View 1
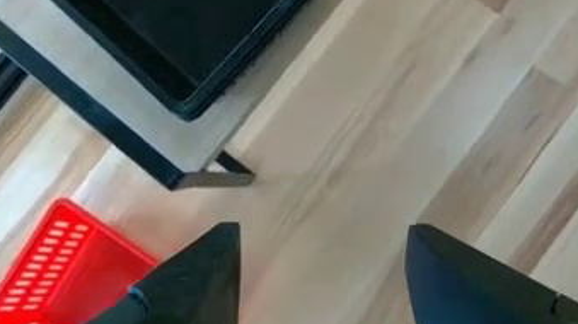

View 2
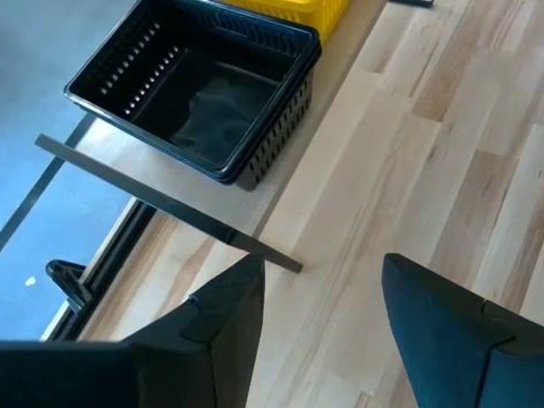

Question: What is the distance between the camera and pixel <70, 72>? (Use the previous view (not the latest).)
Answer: Roughly 278 mm.

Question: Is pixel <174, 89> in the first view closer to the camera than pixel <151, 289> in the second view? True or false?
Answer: True.

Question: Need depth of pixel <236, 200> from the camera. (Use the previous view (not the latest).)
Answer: Roughly 427 mm.

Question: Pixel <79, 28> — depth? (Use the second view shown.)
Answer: Roughly 2080 mm.

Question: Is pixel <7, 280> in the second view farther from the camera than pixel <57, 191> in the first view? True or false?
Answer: True.

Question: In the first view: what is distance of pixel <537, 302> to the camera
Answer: Roughly 74 mm.

